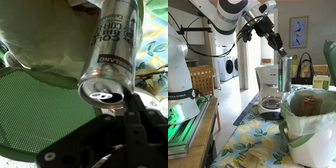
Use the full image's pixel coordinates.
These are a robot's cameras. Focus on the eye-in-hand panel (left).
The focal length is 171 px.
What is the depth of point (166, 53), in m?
0.602
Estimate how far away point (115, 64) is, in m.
0.160
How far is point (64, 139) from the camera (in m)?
0.099
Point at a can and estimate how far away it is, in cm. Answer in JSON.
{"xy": [112, 46], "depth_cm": 17.0}
